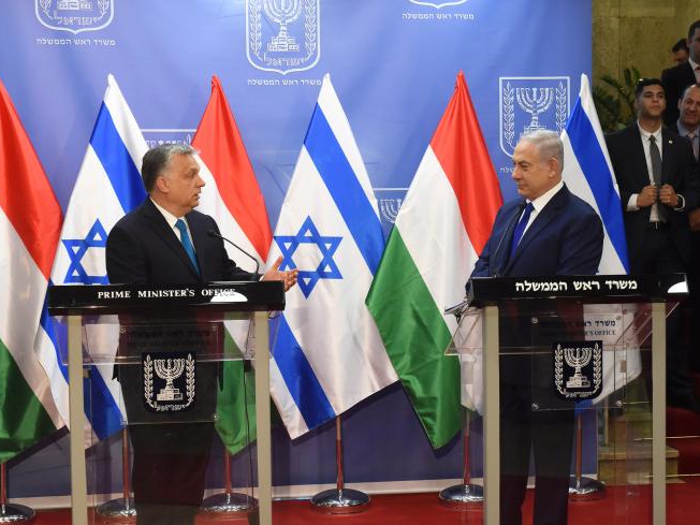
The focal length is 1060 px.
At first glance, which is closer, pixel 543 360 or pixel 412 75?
pixel 543 360

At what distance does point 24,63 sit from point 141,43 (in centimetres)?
55

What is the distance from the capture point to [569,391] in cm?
314

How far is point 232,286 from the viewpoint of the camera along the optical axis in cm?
310

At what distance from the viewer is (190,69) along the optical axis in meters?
5.16

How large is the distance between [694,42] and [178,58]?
343 centimetres

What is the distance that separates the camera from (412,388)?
5.02 metres

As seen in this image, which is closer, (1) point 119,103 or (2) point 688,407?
(1) point 119,103

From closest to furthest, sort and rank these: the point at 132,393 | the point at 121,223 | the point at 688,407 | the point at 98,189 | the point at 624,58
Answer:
1. the point at 132,393
2. the point at 121,223
3. the point at 98,189
4. the point at 688,407
5. the point at 624,58

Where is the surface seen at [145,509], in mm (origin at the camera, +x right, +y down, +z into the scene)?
(-603, 728, 3126)

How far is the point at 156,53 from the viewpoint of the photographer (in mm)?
5133

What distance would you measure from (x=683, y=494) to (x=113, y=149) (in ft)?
10.5

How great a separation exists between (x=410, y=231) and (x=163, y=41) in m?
1.51

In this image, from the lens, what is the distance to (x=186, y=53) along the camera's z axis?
16.9 ft

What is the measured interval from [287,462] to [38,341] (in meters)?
1.36

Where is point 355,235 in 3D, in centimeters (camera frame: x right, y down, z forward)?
(3, -13, 501)

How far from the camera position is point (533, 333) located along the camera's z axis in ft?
10.5

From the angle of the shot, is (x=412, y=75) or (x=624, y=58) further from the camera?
(x=624, y=58)

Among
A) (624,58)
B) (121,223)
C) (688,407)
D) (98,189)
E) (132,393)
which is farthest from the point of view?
(624,58)

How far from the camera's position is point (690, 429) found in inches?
230

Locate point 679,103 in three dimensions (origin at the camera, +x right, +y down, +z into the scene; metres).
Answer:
(2.06, -0.99, 6.56)

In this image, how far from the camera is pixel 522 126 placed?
5.35m

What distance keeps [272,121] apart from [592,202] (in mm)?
1622
